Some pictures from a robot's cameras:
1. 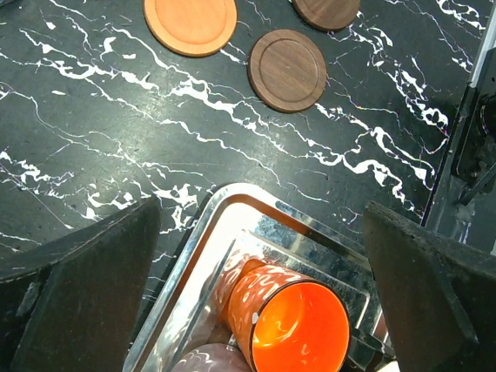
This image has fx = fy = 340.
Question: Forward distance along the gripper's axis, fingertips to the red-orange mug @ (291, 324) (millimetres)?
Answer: 14 mm

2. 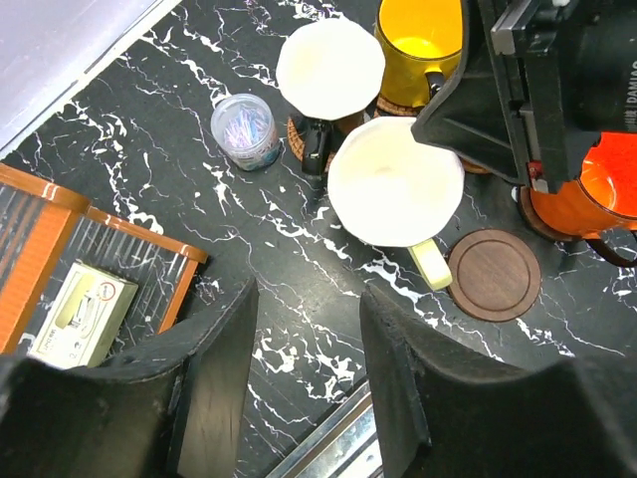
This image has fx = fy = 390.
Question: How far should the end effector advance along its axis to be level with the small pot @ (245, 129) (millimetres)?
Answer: 234 mm

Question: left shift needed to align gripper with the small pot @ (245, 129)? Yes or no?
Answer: Yes

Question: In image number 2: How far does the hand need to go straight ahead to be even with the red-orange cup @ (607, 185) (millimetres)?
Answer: 202 mm

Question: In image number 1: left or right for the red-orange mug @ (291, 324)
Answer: Right

